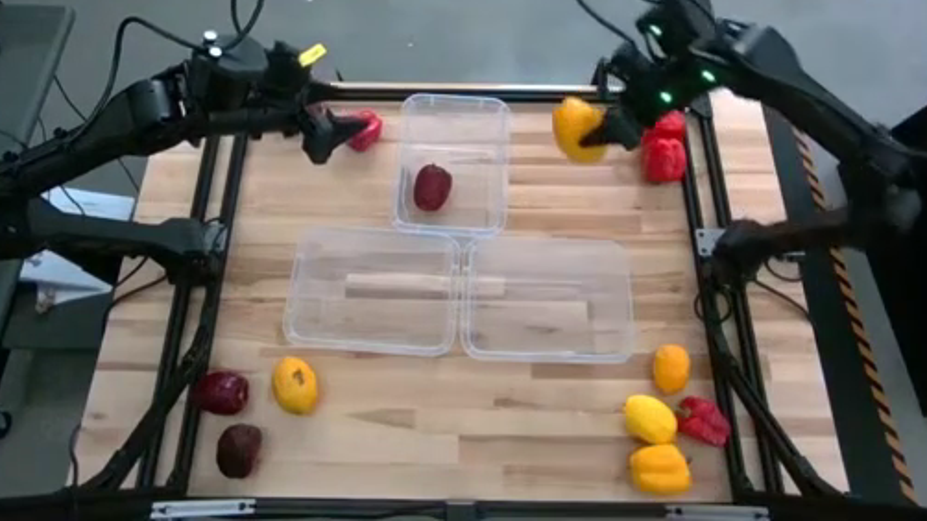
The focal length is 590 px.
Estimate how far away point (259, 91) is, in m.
0.718
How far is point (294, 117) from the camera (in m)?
0.738
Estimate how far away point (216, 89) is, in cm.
64.2
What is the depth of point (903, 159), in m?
0.630
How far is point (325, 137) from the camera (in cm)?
69.9
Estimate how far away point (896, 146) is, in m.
0.637
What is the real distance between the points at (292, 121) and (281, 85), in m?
0.052
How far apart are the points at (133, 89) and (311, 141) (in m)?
0.199
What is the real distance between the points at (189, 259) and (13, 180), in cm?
31.2
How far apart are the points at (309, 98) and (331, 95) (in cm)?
3.2
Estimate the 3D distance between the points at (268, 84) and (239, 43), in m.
0.080
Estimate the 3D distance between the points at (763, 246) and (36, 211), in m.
0.990
